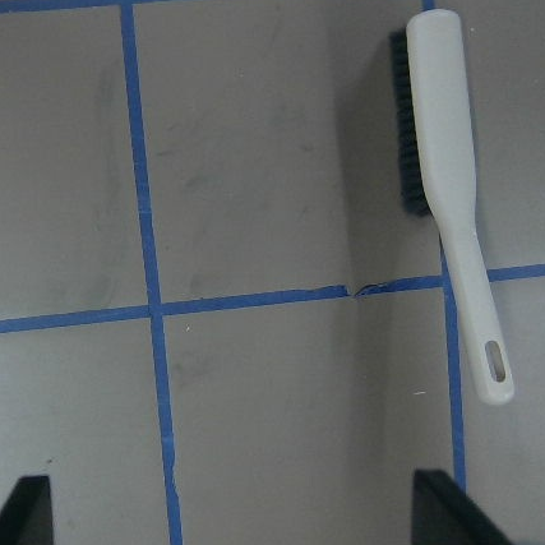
Left of the end effector or right of it, where's the white brush handle at [433, 32]?
(A) left
(B) right
B
Still short of the white brush handle at [433, 32] after the jaws advance 10 centimetres straight ahead?
(A) No
(B) Yes
B
Q: Based on the wrist camera image, which vertical direction must the end effector shift to point directly at the white brush handle at [433, 32]?
(A) up
(B) down
A
